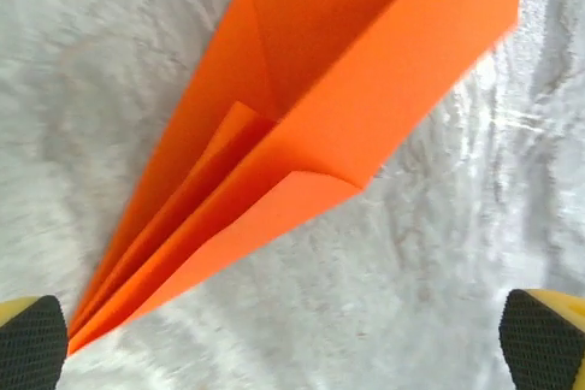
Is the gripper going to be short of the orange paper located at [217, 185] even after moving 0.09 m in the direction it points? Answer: No.
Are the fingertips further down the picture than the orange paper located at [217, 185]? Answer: Yes.
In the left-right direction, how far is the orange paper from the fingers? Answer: 0.020 m left.
